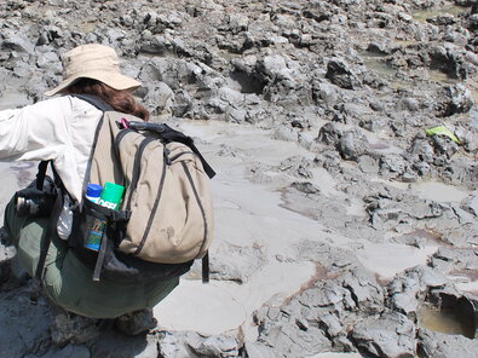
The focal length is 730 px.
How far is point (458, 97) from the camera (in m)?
6.781
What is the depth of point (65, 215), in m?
2.488
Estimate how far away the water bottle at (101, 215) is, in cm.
232.0
